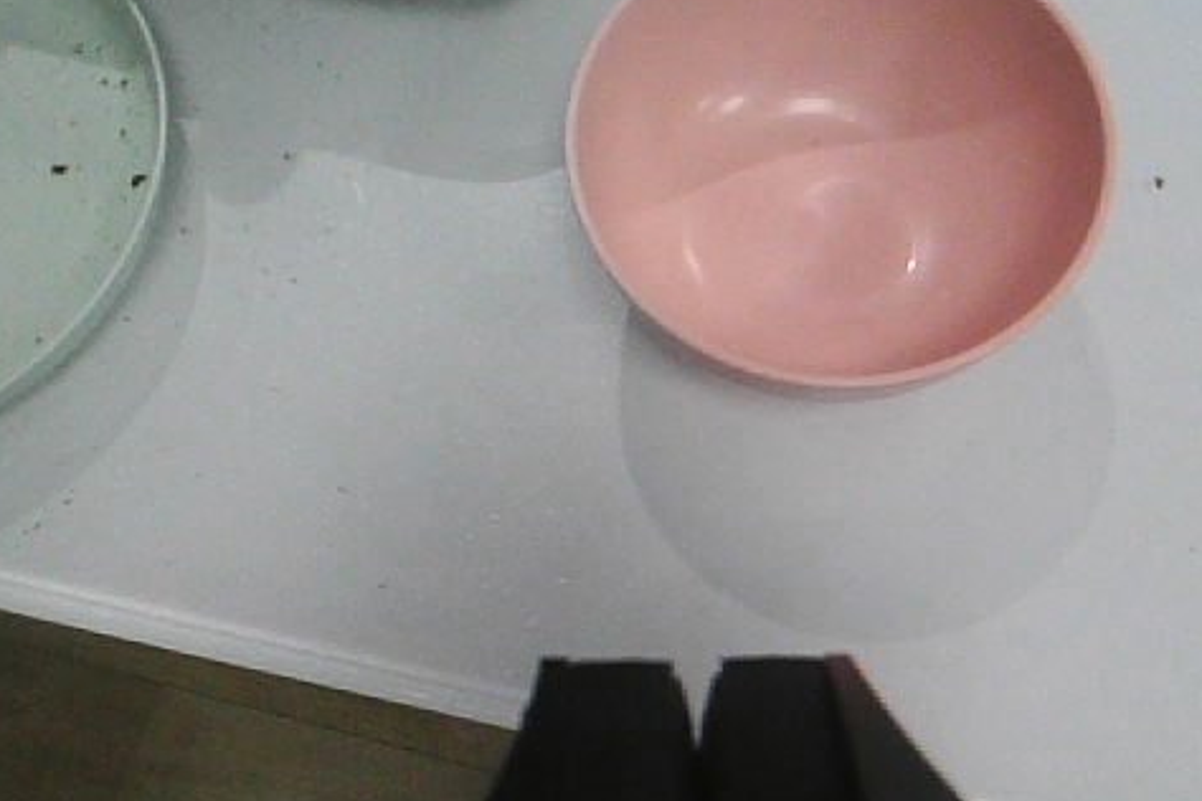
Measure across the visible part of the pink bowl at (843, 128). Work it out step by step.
True size ≈ 13.5 cm
Edges: (569, 148), (1111, 148)
Size in the image = 1111 - 569 = 542 px
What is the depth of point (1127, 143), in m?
0.373
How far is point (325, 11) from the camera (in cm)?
39.5
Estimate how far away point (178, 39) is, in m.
0.391
